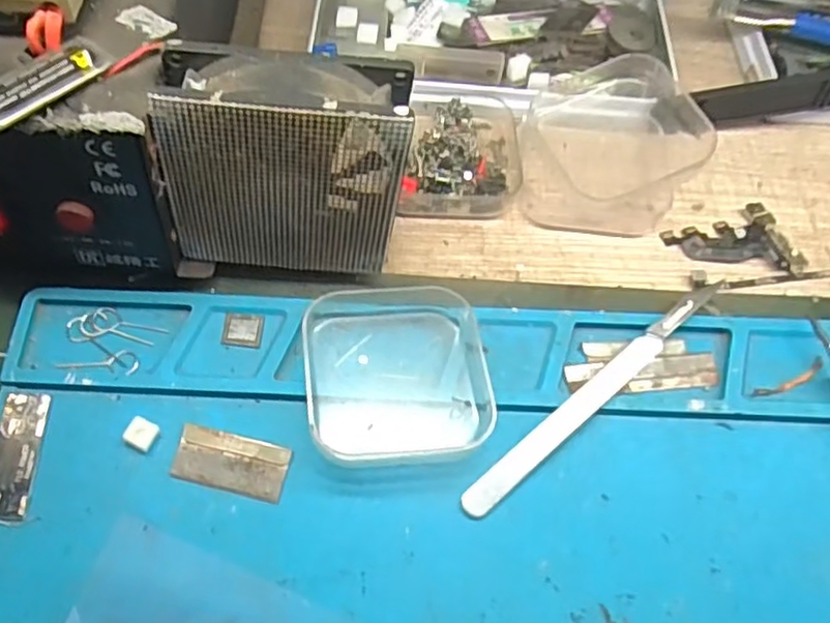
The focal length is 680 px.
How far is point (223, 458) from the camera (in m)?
0.231
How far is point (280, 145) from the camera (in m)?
0.227
